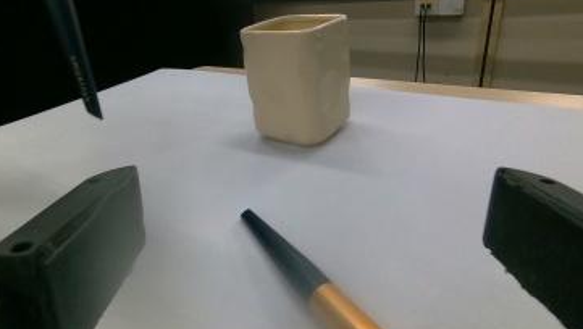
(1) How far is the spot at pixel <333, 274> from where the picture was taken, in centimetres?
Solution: 20.0 centimetres
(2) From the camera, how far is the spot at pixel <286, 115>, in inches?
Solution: 12.7 inches
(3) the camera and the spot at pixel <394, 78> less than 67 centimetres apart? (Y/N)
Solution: N
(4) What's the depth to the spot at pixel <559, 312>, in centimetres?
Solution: 7.1 centimetres
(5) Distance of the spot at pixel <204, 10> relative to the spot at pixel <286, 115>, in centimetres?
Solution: 110.8 centimetres
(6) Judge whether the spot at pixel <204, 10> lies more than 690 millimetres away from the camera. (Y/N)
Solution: Y
